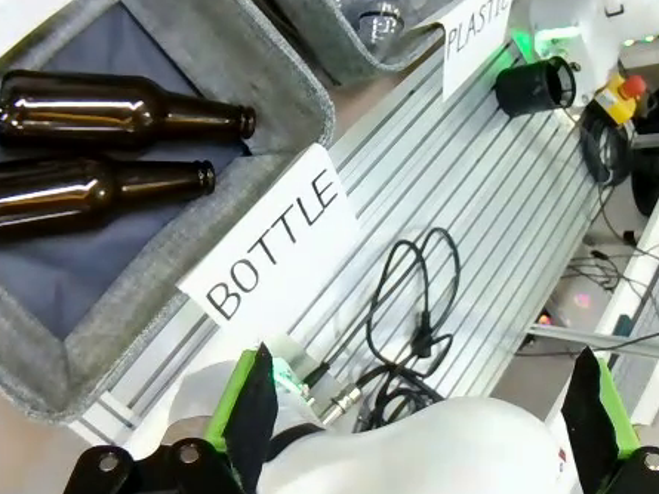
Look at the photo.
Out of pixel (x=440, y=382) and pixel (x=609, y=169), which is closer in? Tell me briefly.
Looking at pixel (x=440, y=382) and pixel (x=609, y=169), what sits nearer the lens is pixel (x=440, y=382).
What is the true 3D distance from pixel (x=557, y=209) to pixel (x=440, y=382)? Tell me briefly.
A string stretched from pixel (x=557, y=209) to pixel (x=440, y=382) would measure 0.380 meters.
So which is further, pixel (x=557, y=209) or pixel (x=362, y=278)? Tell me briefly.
Of pixel (x=557, y=209) and pixel (x=362, y=278), the one sitting further away is pixel (x=557, y=209).
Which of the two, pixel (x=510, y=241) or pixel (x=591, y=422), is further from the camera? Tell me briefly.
As for pixel (x=510, y=241) and pixel (x=591, y=422), the farther away is pixel (x=510, y=241).
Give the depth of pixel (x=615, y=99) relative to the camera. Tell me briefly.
The camera is separated from pixel (x=615, y=99) by 0.851 meters.
